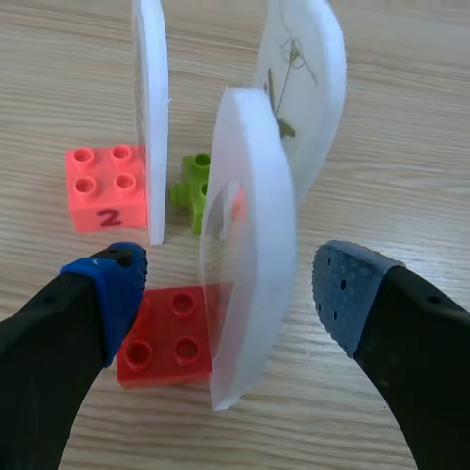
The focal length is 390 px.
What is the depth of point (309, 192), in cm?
19.3
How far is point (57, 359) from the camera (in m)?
0.087
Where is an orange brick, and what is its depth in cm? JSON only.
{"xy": [104, 176], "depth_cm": 15.6}
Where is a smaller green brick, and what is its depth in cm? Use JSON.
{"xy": [187, 195], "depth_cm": 16.4}
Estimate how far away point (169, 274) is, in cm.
16.3
